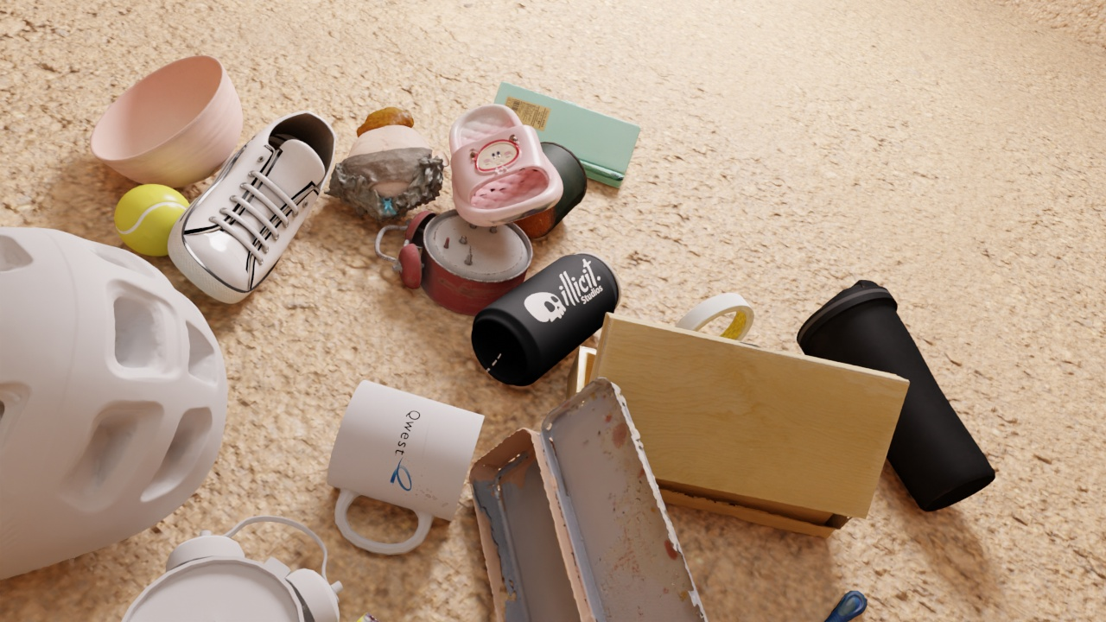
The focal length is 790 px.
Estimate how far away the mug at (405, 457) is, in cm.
60.1
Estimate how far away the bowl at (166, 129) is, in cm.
78.9
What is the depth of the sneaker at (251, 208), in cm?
74.0
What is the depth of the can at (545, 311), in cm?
74.8
